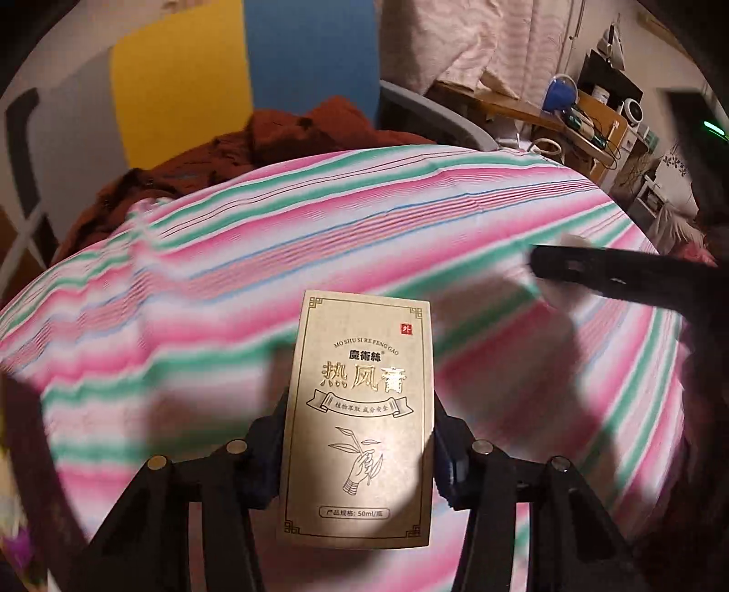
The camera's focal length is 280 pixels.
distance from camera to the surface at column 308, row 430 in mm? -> 89 mm.
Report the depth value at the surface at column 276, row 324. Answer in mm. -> 173 mm.
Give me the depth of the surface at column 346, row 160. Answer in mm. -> 277 mm.
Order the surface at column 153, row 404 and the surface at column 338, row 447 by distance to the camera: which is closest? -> The surface at column 338, row 447.
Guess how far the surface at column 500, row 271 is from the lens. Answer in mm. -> 214 mm.
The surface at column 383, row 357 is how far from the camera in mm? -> 103 mm.
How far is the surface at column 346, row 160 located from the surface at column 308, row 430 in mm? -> 285 mm.
